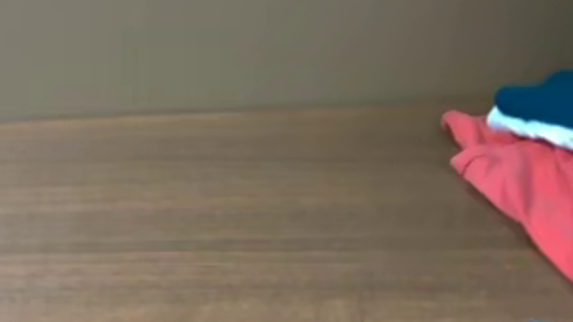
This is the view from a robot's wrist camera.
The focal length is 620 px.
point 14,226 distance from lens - 454 millimetres
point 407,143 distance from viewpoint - 561 millimetres
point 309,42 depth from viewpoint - 605 millimetres
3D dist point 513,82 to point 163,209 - 387 millimetres
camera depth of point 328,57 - 614 millimetres
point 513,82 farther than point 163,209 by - 171 millimetres
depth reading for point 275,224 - 456 millimetres
